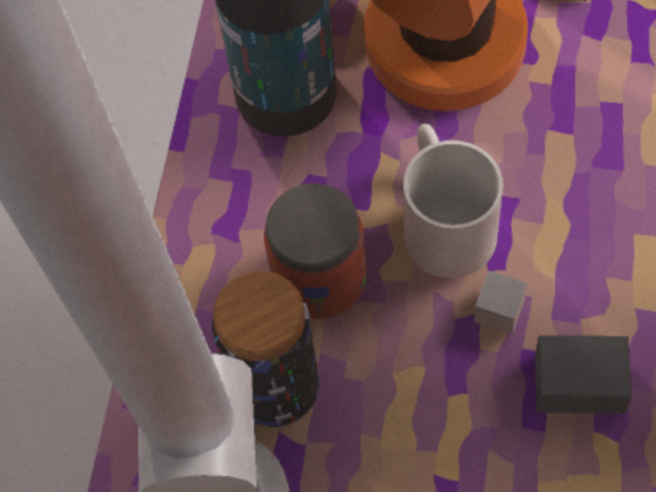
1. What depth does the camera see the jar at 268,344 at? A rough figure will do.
Roughly 40in.
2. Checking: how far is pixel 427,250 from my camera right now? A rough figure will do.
Pixel 427,250 sits about 46in away.
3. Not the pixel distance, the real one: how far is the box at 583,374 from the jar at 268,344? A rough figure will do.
Just about 10in.
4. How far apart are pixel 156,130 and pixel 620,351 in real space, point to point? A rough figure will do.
They're about 46in apart.
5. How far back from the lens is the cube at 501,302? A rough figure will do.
Its depth is about 46in.
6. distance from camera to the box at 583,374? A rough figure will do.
About 44in.
